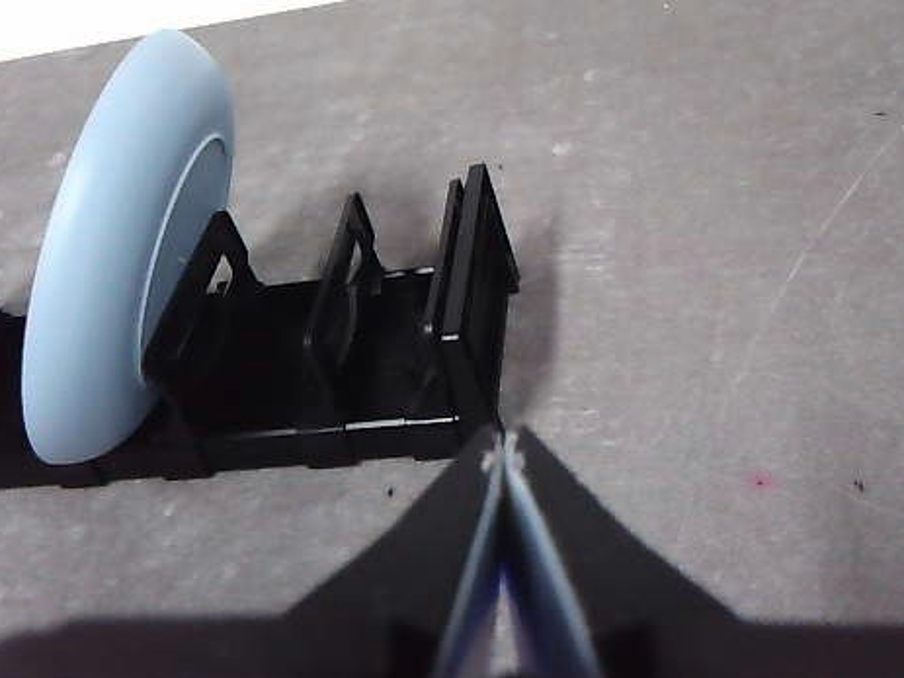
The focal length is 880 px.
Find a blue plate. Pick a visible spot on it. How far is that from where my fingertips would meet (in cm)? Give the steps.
Where the fingertips would meet: at (505, 448), depth ≈ 13.4 cm
Blue plate: at (125, 268), depth ≈ 33.0 cm
Forward = object depth − fingertip depth = 33.0 − 13.4 = 19.6 cm
Right of the fingertips ≈ -14.2 cm
Down from the fingertips ≈ -3.0 cm
Straight-line distance = √(forward² + right² + down²) = √(19.6² + (-14.2)² + (-3.0)²) = 24.4 cm
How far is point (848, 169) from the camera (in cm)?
48.2
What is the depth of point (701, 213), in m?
0.482
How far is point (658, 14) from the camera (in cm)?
65.1
